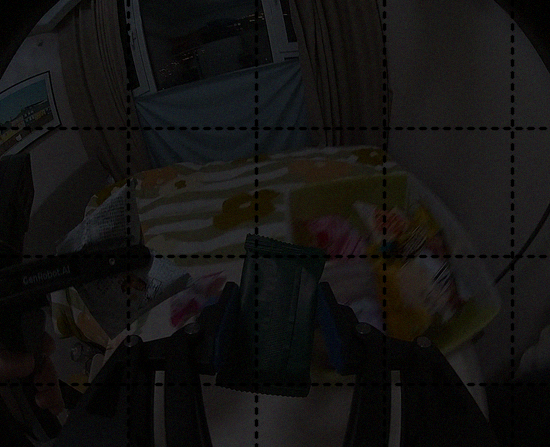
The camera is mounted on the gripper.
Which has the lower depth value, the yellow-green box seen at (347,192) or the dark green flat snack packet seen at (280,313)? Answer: The dark green flat snack packet.
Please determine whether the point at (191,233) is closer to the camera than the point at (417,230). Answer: No.
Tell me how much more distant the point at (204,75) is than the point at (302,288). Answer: 95.9 centimeters.
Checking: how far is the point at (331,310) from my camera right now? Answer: 9.0 centimeters.
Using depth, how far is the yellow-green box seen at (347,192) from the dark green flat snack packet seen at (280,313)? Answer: 31.4 centimeters.
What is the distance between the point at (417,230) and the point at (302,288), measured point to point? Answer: 22.6 centimeters.
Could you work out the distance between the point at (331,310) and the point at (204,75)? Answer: 157.9 centimeters.
